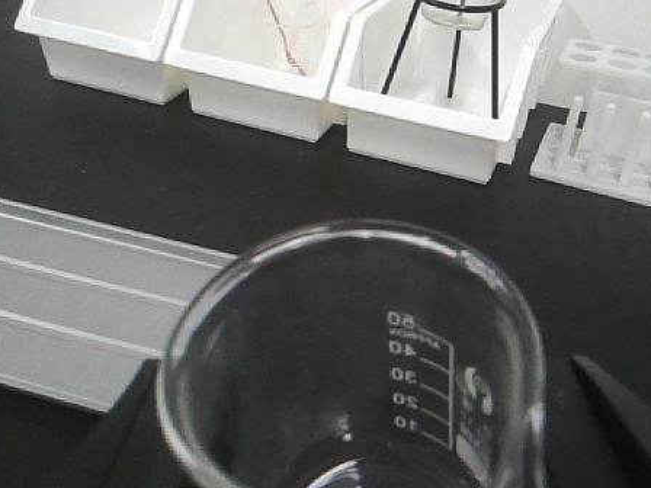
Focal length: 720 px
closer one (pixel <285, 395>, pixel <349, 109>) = pixel <285, 395>
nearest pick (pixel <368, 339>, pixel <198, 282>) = pixel <368, 339>
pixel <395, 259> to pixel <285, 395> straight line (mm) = 31
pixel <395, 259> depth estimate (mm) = 124
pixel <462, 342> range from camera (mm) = 119
